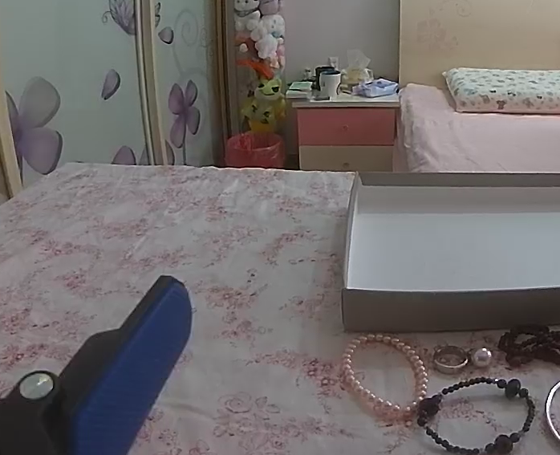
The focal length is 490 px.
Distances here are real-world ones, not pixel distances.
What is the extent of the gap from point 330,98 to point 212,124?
597 millimetres

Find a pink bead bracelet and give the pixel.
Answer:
(385,375)

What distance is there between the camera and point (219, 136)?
243.2 centimetres

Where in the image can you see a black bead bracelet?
(476, 416)

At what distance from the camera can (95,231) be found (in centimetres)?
47.1

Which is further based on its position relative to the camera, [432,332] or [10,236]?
[10,236]

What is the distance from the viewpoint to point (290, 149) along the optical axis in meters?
2.30

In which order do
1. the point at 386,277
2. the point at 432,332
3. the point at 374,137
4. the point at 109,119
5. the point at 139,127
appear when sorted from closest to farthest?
1. the point at 432,332
2. the point at 386,277
3. the point at 109,119
4. the point at 139,127
5. the point at 374,137

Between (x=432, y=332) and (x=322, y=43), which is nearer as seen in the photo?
(x=432, y=332)

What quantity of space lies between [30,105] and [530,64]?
2127 mm

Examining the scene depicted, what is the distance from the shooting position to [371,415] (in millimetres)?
256

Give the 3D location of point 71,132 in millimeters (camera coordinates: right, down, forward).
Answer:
(-575, -230, 1240)

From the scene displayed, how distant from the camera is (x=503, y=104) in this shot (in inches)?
69.58

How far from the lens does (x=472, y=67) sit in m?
2.09

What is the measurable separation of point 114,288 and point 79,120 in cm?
104.1

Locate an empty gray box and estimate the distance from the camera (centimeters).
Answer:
[540, 247], 38.3 centimeters

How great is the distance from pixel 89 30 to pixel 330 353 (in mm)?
1277

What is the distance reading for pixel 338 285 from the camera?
1.224 ft

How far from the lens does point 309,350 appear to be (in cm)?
31.1

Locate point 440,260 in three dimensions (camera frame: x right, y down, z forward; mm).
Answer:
(129, 29, 387)
